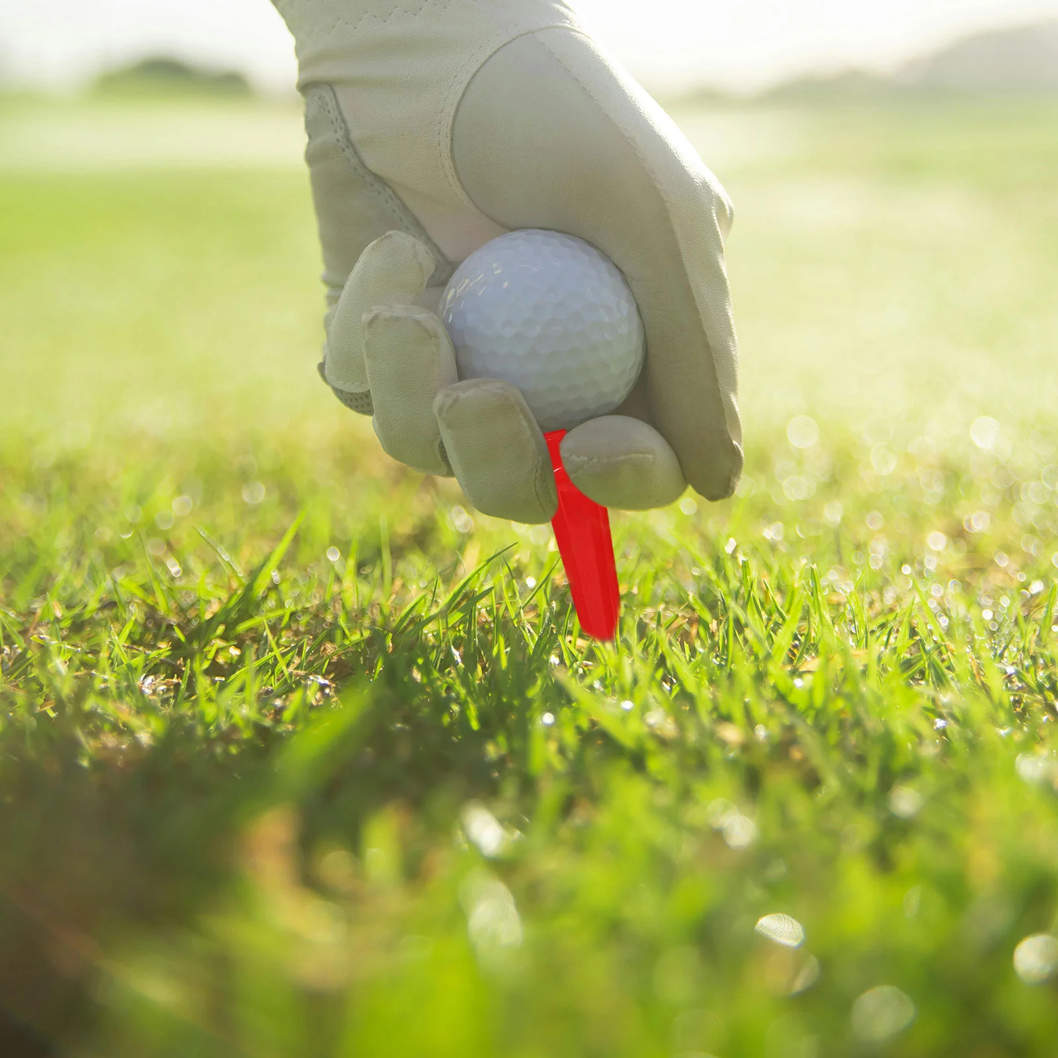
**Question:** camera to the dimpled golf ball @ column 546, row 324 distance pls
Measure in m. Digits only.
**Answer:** 0.287

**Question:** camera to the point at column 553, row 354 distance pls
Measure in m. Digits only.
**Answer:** 0.287

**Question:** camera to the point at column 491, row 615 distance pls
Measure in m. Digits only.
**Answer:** 0.294

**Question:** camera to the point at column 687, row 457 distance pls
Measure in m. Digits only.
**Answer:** 0.298

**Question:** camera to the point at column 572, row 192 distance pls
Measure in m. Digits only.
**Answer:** 0.289

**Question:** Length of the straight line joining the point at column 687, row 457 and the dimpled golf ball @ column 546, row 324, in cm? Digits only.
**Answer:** 4.1

